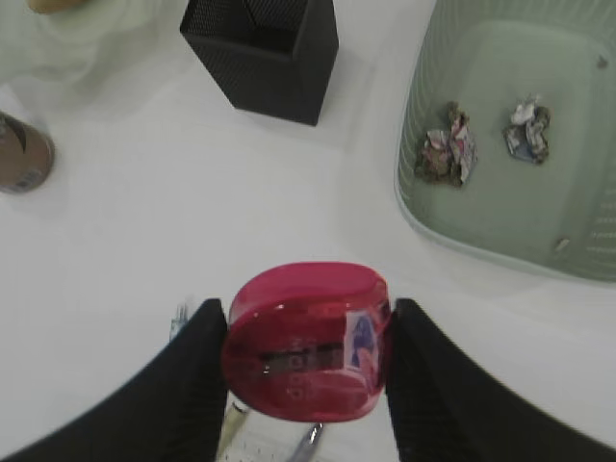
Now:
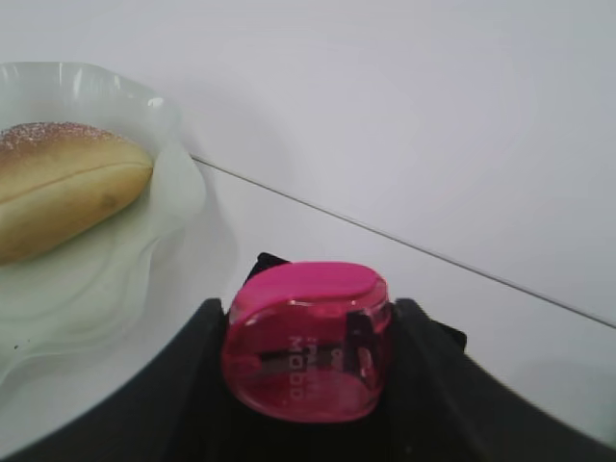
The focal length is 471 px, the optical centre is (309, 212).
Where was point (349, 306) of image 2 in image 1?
moved
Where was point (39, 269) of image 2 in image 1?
[89, 14]
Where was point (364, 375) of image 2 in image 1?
moved
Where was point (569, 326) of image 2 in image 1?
out of view
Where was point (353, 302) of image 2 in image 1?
moved
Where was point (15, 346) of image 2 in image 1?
[92, 61]
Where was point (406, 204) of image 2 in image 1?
out of view
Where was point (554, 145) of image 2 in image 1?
out of view
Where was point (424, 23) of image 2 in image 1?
out of view
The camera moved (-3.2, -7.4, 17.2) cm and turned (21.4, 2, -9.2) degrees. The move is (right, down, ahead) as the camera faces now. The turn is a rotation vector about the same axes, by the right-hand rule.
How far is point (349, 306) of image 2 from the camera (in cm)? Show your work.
Match in image 1: it moved, so can't triangulate
Depth ≈ 10.4 cm
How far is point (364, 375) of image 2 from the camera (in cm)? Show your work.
Match in image 1: it moved, so can't triangulate
Depth ≈ 11.0 cm
